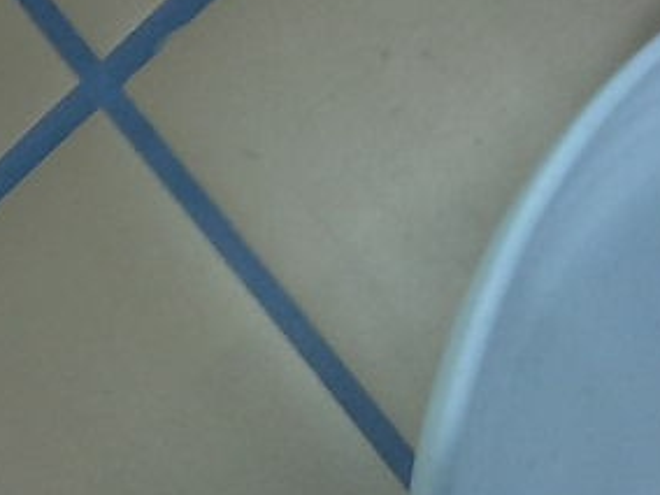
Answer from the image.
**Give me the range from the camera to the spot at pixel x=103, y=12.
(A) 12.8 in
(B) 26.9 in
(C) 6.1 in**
(A)

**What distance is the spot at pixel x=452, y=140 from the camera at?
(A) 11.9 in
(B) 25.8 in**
(A)

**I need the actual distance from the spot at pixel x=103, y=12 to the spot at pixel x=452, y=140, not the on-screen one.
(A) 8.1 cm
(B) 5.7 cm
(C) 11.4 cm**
(C)

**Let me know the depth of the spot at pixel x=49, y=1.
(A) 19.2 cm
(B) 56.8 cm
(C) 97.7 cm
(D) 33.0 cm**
(D)

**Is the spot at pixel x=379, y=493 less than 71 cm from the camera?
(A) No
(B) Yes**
(B)

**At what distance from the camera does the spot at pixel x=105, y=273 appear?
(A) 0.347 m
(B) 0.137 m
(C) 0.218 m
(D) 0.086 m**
(A)

